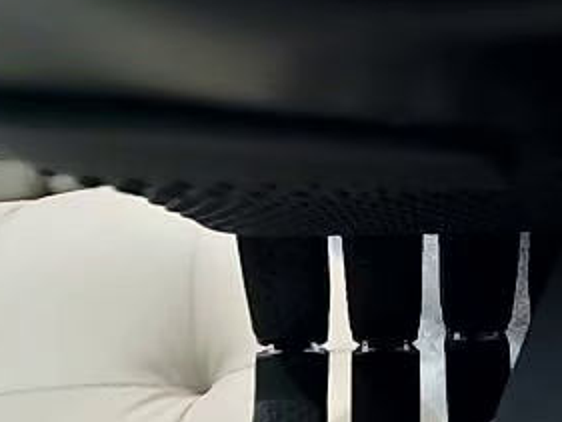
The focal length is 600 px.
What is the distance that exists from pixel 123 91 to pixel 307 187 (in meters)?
0.023

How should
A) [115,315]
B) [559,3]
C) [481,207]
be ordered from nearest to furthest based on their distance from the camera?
[559,3] → [481,207] → [115,315]

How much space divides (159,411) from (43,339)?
12.3 centimetres

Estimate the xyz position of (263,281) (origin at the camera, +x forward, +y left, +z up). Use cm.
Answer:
(13.8, 0.4, -1.6)

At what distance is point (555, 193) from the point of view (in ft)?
0.219

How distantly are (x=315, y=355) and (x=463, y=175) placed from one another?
0.094 m

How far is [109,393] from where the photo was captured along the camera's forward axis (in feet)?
1.543

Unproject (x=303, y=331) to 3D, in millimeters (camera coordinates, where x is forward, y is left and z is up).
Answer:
(143, -5, -28)

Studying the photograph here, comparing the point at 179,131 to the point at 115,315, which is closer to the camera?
the point at 179,131

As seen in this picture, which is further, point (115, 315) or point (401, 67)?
point (115, 315)

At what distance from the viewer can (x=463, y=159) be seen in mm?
60

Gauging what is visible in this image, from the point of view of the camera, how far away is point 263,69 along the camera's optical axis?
0.188 ft

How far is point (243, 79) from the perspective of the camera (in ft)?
0.192

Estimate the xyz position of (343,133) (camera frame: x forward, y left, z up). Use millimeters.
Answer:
(61, -6, 8)

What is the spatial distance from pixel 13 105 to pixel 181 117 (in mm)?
15

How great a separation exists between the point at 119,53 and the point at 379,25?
0.023 m

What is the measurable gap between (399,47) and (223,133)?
0.065ft

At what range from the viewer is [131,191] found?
0.080 metres

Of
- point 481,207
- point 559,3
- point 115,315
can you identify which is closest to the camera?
point 559,3

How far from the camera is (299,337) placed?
0.144 metres

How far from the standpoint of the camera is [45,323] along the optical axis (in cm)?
52.5

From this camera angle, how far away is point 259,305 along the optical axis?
142 mm
